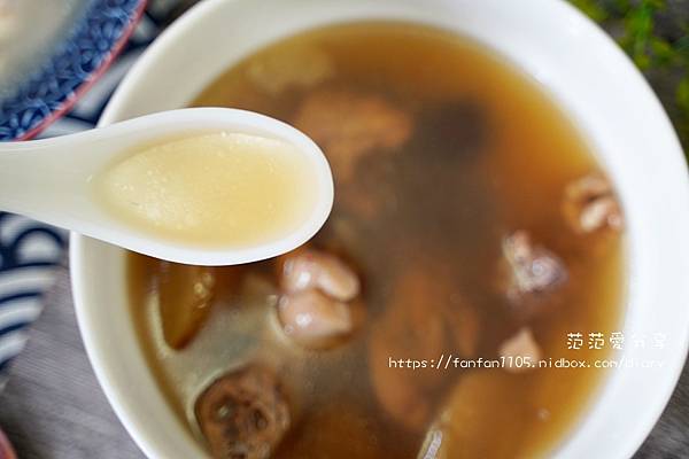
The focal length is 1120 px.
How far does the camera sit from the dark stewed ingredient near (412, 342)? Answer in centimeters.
Around 34.1 cm
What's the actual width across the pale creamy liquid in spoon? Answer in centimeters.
Around 3.1 cm
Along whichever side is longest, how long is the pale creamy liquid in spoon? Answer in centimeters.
Around 6.1 cm
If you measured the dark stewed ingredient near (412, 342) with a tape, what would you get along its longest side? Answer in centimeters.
Around 4.8 cm
